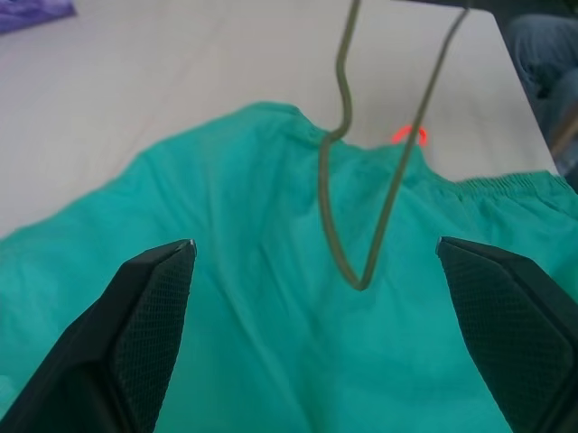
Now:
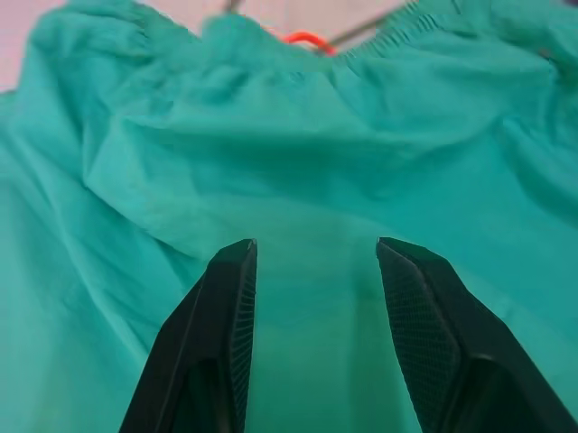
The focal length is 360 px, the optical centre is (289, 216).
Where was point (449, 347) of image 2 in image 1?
on the gripper
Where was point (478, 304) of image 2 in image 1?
on the gripper
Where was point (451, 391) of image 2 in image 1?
on the gripper
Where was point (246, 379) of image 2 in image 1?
on the gripper
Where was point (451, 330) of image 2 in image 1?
on the gripper
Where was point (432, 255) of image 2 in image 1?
on the gripper
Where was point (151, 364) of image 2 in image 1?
on the gripper
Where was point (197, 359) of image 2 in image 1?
on the gripper
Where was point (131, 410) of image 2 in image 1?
on the gripper
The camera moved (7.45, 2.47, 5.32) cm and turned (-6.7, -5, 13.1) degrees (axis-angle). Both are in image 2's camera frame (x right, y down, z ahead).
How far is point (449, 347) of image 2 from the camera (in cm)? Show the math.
Same point in image 1: it moves with the camera, so can't triangulate
Depth by eye ≈ 6.3 cm
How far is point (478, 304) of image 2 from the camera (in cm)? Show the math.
Same point in image 1: it moves with the camera, so can't triangulate
Depth by eye ≈ 6.9 cm
